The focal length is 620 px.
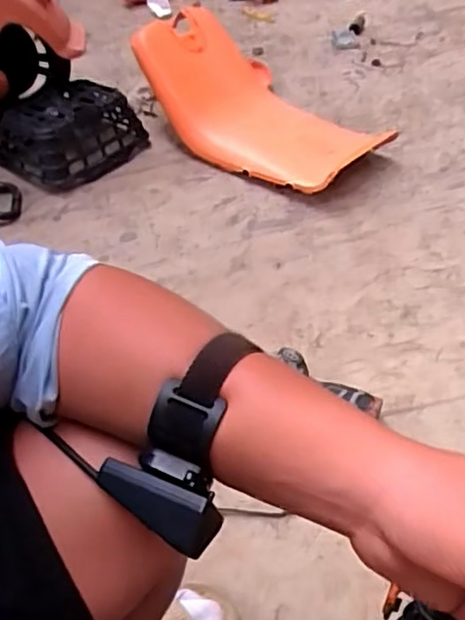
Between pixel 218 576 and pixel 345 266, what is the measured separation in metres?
0.717

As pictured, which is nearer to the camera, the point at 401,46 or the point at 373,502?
the point at 373,502

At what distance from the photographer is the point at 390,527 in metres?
0.268

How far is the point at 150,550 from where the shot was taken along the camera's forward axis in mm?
386

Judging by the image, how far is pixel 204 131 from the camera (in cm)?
172.1

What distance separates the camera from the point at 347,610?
31.71 inches

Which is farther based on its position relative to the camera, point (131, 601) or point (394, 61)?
point (394, 61)

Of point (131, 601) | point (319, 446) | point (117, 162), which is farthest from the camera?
point (117, 162)

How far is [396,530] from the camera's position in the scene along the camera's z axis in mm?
266

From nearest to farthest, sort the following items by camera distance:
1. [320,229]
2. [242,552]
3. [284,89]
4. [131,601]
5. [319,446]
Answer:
[319,446], [131,601], [242,552], [320,229], [284,89]

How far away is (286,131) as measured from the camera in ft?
5.540

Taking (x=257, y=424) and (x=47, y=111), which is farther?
(x=47, y=111)

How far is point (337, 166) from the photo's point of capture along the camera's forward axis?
1.483 m

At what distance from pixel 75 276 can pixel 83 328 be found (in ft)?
0.127

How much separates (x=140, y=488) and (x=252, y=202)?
1.234m

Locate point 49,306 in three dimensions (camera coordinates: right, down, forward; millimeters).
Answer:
(-105, -1, 357)

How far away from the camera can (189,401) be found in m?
0.322

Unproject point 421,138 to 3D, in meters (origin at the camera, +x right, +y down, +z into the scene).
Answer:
(0.502, -0.449, 1.720)

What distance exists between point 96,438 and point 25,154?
1.345 meters

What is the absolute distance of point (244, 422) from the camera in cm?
31.8

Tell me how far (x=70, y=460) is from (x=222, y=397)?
0.117 meters

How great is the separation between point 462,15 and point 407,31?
1.062 feet

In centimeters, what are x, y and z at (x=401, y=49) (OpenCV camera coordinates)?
(55.5, -84.3, 215.5)
